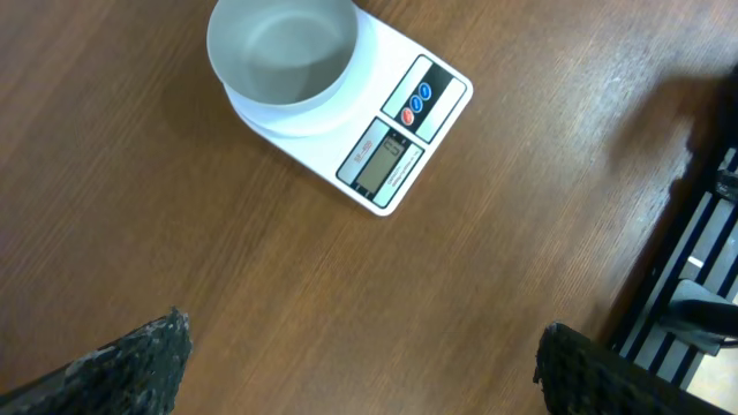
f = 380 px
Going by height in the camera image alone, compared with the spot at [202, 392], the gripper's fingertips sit higher.
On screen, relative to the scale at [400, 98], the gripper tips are lower.
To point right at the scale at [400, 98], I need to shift 2.8cm to the right and 1.1cm up.
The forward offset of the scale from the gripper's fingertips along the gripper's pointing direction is 28.6cm.
